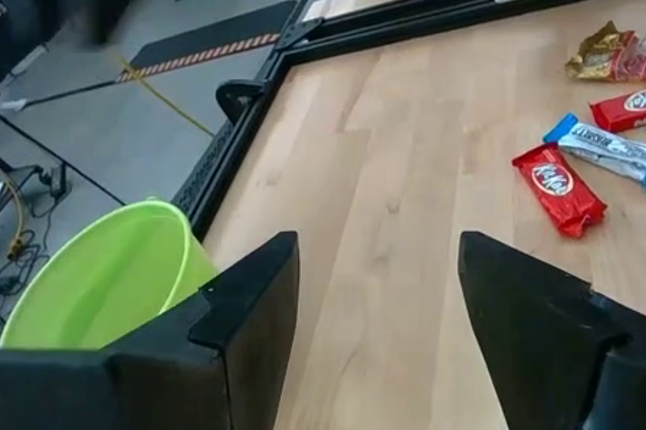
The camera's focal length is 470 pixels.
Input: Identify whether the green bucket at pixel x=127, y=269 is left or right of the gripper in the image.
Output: left
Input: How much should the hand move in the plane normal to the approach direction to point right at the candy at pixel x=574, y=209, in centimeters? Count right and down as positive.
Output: 15.0, 7.3
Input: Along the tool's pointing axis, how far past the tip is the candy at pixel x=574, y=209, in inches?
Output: 7.7
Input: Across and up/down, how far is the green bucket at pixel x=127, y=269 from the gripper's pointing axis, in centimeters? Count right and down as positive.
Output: -18.1, 14.0
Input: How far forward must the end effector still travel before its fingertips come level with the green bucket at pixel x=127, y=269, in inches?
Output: 8.9
